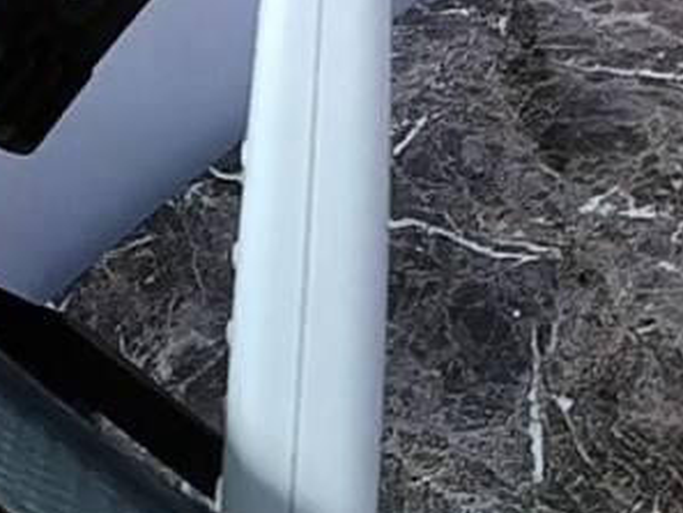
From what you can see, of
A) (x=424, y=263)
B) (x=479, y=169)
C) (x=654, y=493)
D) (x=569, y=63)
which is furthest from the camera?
(x=569, y=63)

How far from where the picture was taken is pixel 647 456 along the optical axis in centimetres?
32.0

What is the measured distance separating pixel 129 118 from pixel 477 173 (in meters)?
0.273

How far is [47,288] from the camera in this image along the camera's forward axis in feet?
1.949

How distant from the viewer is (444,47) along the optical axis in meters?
0.590

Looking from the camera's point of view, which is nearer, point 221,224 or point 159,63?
point 221,224

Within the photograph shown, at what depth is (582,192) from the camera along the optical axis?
43.7cm

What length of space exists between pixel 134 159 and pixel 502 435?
37.6cm

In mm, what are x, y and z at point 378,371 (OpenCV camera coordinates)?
(4, 12, 81)

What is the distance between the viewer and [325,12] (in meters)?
0.092

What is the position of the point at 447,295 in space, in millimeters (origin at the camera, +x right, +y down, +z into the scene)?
(57, 21, 425)

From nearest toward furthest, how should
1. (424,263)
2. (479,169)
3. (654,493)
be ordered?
(654,493) < (424,263) < (479,169)

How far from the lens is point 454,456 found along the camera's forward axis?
0.356 m

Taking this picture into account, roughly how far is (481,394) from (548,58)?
27.2cm

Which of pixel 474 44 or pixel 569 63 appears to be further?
pixel 474 44

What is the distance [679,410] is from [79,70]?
0.294 meters

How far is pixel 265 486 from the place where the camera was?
0.249 ft

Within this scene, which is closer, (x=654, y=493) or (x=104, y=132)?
(x=654, y=493)

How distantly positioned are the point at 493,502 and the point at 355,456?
27.9cm

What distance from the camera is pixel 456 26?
1.983 feet

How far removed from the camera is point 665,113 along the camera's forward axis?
45.4 cm

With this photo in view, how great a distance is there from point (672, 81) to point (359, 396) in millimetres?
464

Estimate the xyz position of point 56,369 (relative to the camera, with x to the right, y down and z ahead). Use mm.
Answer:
(-55, 22, 145)
